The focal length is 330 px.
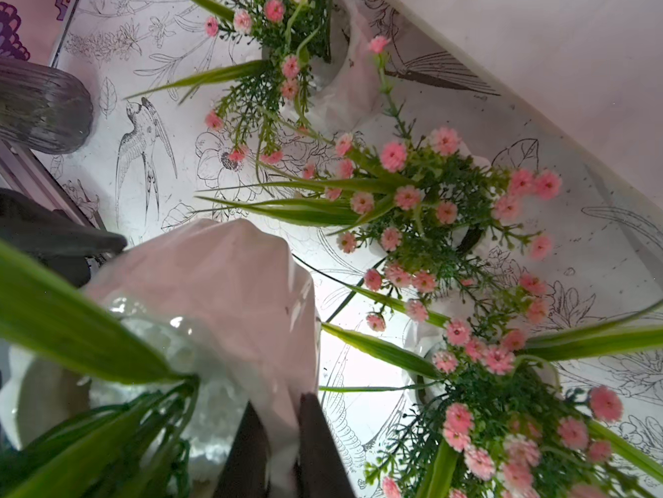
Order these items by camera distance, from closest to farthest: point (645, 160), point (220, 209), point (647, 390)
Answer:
point (645, 160) → point (647, 390) → point (220, 209)

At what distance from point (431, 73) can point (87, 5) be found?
45.9cm

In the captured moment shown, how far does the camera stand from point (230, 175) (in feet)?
1.14

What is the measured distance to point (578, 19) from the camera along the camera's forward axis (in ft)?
0.68

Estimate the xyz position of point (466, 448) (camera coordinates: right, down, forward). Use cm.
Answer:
(5.3, 7.5, 15.3)

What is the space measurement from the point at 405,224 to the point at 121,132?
400 mm

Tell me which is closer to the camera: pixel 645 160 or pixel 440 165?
pixel 440 165

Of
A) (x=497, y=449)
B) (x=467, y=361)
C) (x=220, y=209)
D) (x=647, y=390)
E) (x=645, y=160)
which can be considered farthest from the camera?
(x=220, y=209)

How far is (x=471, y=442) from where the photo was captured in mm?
152

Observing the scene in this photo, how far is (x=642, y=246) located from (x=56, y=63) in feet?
2.23

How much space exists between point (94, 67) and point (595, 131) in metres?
0.53

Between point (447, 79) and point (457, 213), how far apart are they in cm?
17.4

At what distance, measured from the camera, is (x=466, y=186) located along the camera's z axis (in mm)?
155

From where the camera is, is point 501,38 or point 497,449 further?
point 501,38

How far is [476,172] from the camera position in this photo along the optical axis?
0.15m

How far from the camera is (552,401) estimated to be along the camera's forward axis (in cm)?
15.0

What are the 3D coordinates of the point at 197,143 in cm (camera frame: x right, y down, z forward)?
(-15.4, -11.2, 35.7)

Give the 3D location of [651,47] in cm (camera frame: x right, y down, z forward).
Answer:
(16.8, -10.1, 20.2)

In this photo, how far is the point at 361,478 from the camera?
0.33 meters

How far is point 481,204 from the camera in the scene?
15.3cm

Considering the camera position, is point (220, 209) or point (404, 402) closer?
point (404, 402)

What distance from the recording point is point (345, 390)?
33.0 cm

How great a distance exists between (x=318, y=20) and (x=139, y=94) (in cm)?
29.8
